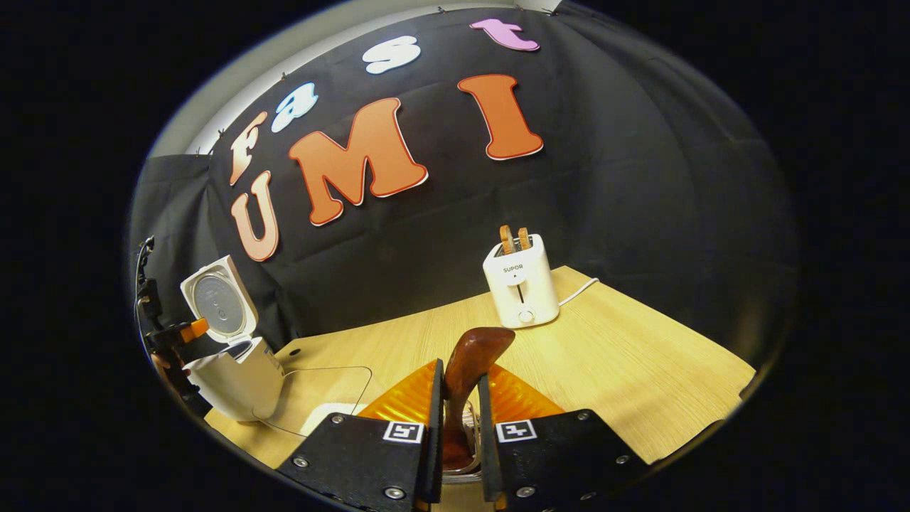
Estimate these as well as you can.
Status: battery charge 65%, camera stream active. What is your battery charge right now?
65%
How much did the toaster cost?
I can't tell what the toaster cost just from looking at it.
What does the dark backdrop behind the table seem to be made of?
Black fabric
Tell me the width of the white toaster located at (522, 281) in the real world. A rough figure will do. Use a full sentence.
In reality, the white toaster located at (522, 281) is 0.13 m wide.
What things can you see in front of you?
I can see a toaster with bread in it, a white appliance with its lid open, a glossy brown object between my gripper fingers, a table, a black curtain and colourful letters.
